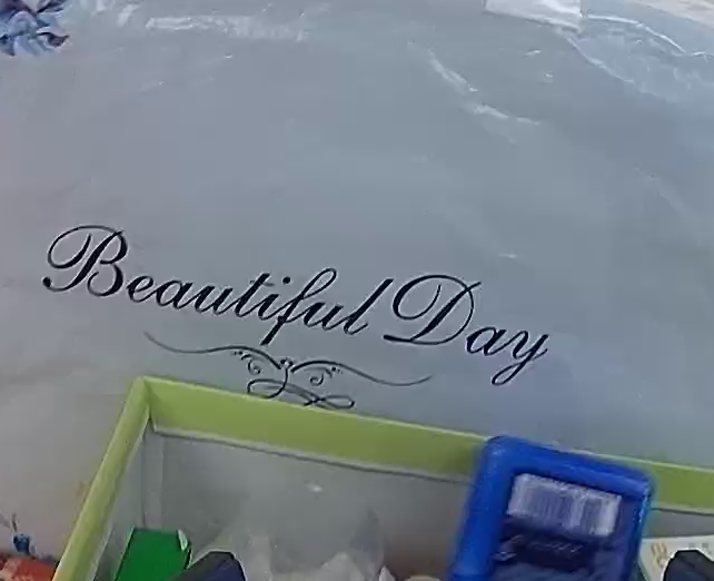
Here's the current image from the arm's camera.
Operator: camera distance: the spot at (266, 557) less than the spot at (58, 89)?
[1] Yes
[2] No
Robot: 2
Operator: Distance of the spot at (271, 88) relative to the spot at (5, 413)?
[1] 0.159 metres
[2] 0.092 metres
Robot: 1
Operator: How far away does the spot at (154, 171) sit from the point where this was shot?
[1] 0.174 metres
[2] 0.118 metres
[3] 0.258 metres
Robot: 3
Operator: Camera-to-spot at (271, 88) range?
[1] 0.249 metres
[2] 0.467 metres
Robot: 1
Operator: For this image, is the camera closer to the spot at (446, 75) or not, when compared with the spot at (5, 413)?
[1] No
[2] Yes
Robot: 2
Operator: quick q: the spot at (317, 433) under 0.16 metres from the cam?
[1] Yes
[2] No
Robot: 2
